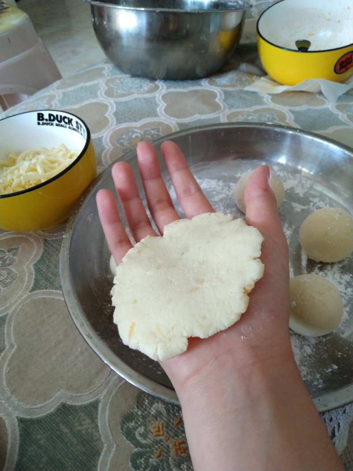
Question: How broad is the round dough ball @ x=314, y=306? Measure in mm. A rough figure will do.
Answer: Maybe 46 mm.

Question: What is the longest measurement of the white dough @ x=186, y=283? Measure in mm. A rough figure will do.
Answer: Around 116 mm long.

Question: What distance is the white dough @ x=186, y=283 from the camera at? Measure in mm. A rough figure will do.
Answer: I'd say 281 mm.

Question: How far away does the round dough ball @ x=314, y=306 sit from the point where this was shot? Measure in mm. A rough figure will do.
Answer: Around 306 mm.

